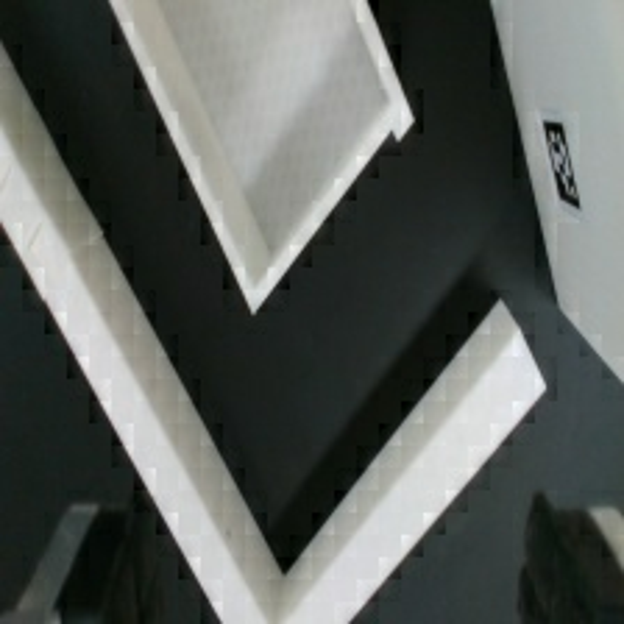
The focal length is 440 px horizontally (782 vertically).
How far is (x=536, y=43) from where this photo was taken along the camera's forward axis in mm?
167

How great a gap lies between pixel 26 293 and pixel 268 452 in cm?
14.8

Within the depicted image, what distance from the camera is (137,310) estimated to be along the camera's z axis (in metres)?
0.244

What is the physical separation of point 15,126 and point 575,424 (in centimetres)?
29.7

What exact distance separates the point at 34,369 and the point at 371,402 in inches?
7.76

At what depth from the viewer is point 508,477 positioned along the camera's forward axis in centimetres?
23.7

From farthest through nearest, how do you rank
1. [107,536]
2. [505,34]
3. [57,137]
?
[57,137], [505,34], [107,536]

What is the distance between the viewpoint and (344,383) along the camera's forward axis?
240 mm

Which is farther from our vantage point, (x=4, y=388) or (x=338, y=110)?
(x=4, y=388)

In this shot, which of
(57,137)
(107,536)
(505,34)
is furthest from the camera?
(57,137)

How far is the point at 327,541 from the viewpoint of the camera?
24.0cm

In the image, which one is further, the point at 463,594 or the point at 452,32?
the point at 463,594

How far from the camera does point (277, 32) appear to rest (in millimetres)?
217

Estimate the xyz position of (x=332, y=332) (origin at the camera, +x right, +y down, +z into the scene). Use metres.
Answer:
(0.009, 0.008, 0.237)

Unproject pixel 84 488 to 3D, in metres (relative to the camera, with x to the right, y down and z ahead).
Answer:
(-0.141, 0.062, 0.270)

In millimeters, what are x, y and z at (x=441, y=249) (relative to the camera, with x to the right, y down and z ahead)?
(64, -17, 224)

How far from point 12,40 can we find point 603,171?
0.899 feet

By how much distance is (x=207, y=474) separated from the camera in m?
0.240

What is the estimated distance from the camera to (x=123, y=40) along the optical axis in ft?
0.745

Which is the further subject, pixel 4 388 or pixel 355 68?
pixel 4 388

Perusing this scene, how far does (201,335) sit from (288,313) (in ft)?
0.163

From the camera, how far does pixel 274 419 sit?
0.248m

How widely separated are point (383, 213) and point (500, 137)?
59 mm
